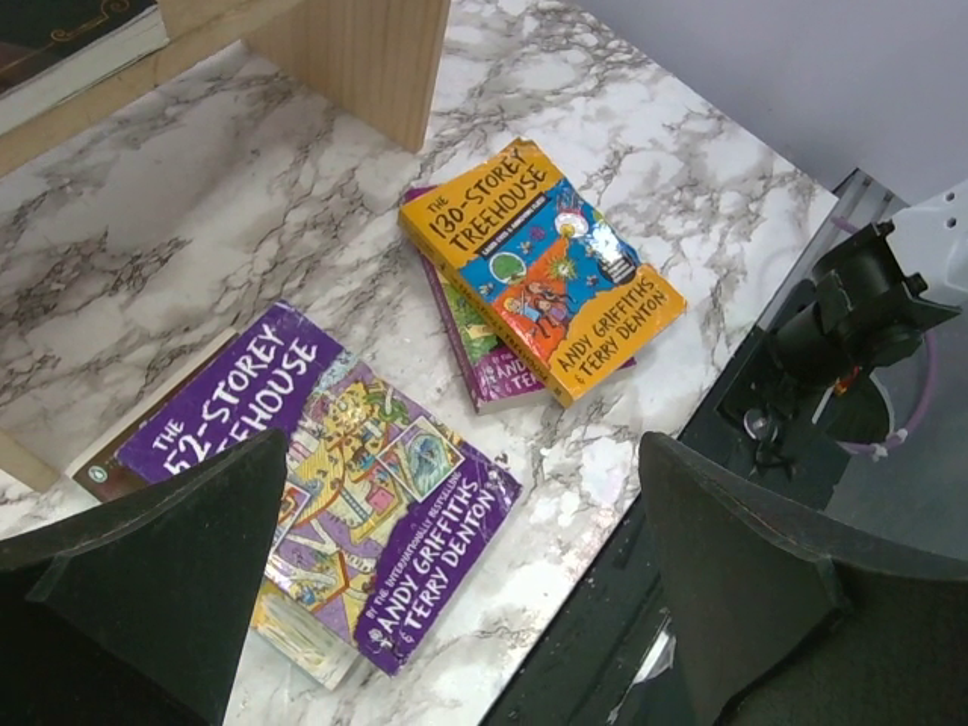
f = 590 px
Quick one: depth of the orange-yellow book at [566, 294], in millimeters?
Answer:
The camera is 448 mm from the orange-yellow book at [566, 294].
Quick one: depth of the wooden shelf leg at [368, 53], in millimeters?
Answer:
The camera is 484 mm from the wooden shelf leg at [368, 53].
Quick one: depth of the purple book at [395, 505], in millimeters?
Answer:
The camera is 347 mm from the purple book at [395, 505].
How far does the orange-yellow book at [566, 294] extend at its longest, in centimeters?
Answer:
19.7 cm or so.
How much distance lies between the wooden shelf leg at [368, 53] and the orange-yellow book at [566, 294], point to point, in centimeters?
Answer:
I'd say 25.9 cm.
